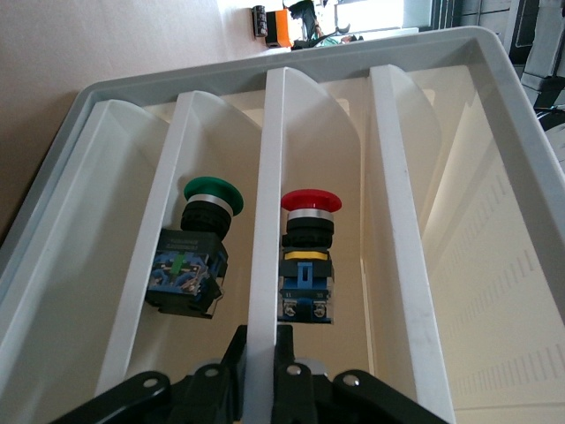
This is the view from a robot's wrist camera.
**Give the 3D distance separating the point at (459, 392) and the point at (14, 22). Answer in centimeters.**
The direct distance between the point at (459, 392) and the point at (14, 22) works out to 42 centimetres.

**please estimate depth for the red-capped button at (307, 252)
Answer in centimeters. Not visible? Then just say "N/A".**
The estimated depth of the red-capped button at (307, 252) from the camera is 19 centimetres.

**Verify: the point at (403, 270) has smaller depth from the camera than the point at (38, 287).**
yes

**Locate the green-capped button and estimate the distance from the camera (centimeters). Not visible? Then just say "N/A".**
(199, 252), 18 centimetres

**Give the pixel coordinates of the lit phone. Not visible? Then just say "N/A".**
N/A

